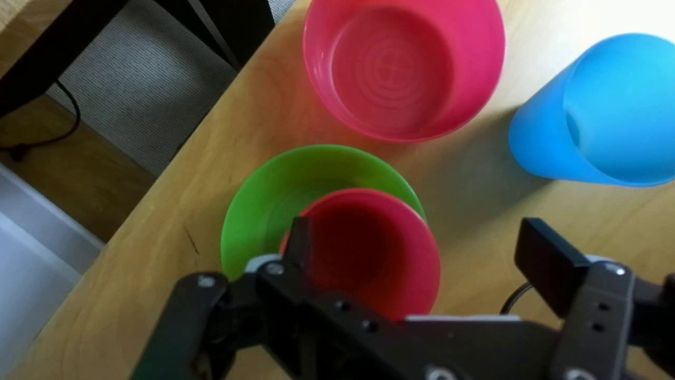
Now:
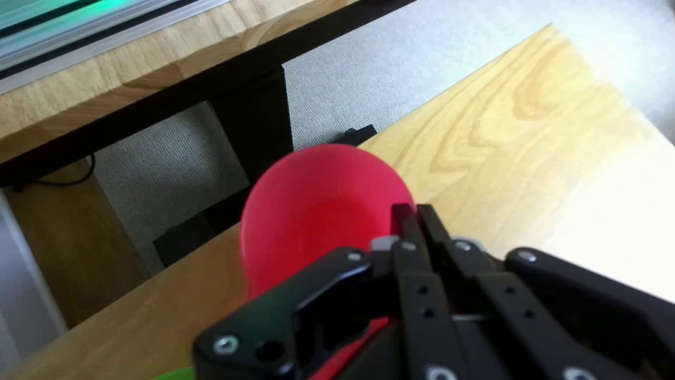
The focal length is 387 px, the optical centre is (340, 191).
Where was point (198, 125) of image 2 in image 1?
[160, 36]
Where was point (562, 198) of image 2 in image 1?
out of view
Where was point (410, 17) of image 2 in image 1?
out of view
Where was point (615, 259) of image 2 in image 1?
out of view
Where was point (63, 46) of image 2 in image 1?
out of view
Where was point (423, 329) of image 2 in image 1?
on the gripper
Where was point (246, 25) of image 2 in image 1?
out of view
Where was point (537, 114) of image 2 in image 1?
out of view
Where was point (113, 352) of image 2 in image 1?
[203, 186]
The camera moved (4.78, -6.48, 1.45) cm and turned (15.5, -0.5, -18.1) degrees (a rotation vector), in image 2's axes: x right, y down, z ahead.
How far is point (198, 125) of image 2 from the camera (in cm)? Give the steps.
Same point in image 1: (160, 36)
Lens distortion: small
Corrected for the turn = (160, 36) rotated by (-15.5, 0.5, 18.1) degrees = (215, 104)
Parallax in y = 104 − 125 = -21 px
Pixels from centre = 104 − 191 = -87 px
Depth = (focal length × move down − pixels from centre × move ahead) / parallax = (387 × (-6.48) − (-87) × 1.45) / (-21) = (-2507.76 − (-126.15)) / (-21) = -2381.61 / (-21) = 113.4 cm
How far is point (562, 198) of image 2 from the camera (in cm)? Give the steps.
Same point in image 1: out of view, so can't triangulate
Depth ≈ 29.7 cm
